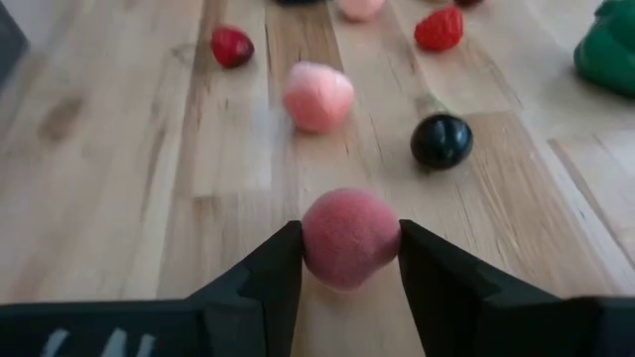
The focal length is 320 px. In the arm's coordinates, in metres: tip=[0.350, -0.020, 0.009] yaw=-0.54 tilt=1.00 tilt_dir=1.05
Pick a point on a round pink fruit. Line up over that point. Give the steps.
Round pink fruit: pixel (349, 236)
Where the gripper would land: (354, 233)
Error right in the picture: about -0.002 m
Error up in the picture: about -0.006 m
Picture right, in the arm's axes = (cos(yaw), sin(yaw)) = (cos(-0.54), sin(-0.54)) = (0.858, -0.514)
Picture up, in the arm's axes = (-sin(yaw), cos(yaw)) = (0.514, 0.858)
Move = error right * picture right + error up * picture up = -0.002 * (0.858, -0.514) + (-0.006) * (0.514, 0.858) = (-0.005, -0.004) m
Target = tip + move = (0.350, -0.020) + (-0.005, -0.004) = (0.345, -0.024) m
Distance to move = sqrt((-0.005)^2 + (-0.004)^2) = 0.006 m
Already lined up (within 0.02 m)? 0.006 < 0.02, so yes
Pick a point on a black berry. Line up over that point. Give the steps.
Black berry: pixel (442, 140)
Where the gripper would land: (354, 233)
Error right in the picture: about 0.038 m
Error up in the picture: about 0.041 m
Picture right, in the arm's axes = (cos(yaw), sin(yaw)) = (cos(-0.54), sin(-0.54)) = (0.858, -0.514)
Picture up, in the arm's axes = (-sin(yaw), cos(yaw)) = (0.514, 0.858)
Move = error right * picture right + error up * picture up = 0.038 * (0.858, -0.514) + 0.041 * (0.514, 0.858) = (0.054, 0.016) m
Target = tip + move = (0.350, -0.020) + (0.054, 0.016) = (0.404, -0.004) m
Distance to move = sqrt(0.054^2 + 0.016^2) = 0.056 m
Already lined up (within 0.02 m)? 0.056 >= 0.02, so no
